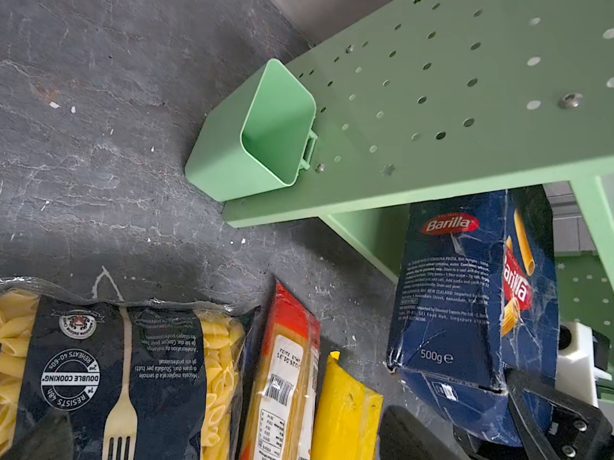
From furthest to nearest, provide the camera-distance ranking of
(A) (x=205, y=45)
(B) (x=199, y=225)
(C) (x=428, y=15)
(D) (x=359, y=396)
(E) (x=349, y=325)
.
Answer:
1. (E) (x=349, y=325)
2. (D) (x=359, y=396)
3. (A) (x=205, y=45)
4. (B) (x=199, y=225)
5. (C) (x=428, y=15)

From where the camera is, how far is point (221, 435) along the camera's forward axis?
25.0 cm

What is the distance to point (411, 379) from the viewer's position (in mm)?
272

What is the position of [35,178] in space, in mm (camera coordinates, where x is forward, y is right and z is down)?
(229, -202, -37)

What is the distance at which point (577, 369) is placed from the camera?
0.349 metres

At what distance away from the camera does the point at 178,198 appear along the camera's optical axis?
0.325 meters

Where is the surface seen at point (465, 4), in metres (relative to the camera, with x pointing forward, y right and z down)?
(0.287, 0.109, -0.151)

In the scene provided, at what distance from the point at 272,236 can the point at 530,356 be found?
248mm

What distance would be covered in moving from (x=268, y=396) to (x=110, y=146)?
260 millimetres

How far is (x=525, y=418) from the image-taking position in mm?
296

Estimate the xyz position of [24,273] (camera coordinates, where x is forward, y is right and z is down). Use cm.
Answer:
(21.9, -20.2, 2.9)

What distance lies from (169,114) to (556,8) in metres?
0.284

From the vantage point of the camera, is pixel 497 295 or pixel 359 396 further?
pixel 359 396

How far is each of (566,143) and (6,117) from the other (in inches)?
13.27

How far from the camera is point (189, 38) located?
1.152 feet

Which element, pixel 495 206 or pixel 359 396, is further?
pixel 359 396

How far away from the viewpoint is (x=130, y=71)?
0.975 feet

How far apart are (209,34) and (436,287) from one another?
31.9 cm

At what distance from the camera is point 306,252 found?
46.8 cm

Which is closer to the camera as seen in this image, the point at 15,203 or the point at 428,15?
the point at 15,203

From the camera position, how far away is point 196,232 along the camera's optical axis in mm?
339

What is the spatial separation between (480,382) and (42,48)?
14.72 inches

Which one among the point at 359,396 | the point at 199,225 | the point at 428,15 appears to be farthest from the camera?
the point at 359,396
